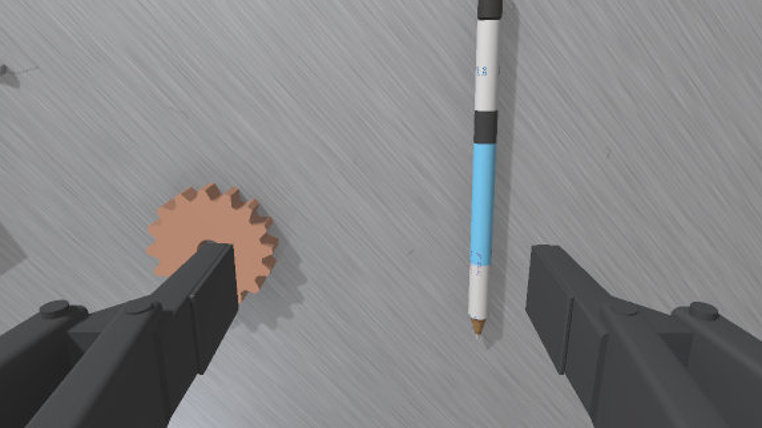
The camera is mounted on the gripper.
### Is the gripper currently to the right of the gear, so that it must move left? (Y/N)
Y

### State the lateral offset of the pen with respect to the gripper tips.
3.9 centimetres right

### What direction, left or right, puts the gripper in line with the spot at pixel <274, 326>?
left

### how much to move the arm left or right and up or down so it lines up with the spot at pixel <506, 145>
4.9 centimetres right; 2.0 centimetres up

